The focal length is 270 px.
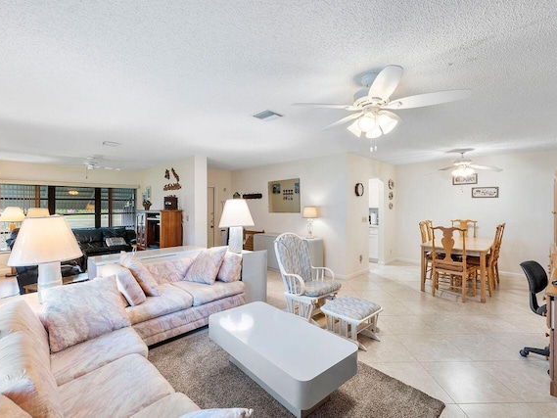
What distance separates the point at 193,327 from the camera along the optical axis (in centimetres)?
294

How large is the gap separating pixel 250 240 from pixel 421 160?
14.3ft

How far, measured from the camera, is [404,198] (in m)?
6.72

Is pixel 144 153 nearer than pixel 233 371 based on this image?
No

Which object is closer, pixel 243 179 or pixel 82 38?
pixel 82 38

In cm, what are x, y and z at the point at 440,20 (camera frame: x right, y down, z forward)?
(89, -104, 148)

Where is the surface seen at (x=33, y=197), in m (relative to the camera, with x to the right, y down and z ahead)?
(-5.86, -0.28, 6.63)

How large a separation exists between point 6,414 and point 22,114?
332 centimetres

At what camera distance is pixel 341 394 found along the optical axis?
6.57 feet

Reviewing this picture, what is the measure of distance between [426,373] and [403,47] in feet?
8.23

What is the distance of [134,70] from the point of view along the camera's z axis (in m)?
2.03

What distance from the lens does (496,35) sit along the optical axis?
1.61m

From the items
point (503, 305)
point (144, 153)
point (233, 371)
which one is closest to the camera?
point (233, 371)

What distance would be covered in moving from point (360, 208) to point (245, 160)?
265 centimetres

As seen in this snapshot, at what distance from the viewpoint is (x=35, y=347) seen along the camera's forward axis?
1.45 m

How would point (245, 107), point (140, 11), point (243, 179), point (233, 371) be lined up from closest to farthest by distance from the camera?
1. point (140, 11)
2. point (233, 371)
3. point (245, 107)
4. point (243, 179)

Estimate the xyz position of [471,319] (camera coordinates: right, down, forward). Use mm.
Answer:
(2392, 1370, 3333)

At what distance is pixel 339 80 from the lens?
2.17 meters

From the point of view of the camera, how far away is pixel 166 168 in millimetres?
6342

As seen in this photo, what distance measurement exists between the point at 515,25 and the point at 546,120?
2.50m

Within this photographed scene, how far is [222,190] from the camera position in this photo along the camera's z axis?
25.4 ft

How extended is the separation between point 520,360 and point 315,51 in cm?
318

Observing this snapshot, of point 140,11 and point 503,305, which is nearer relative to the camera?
point 140,11
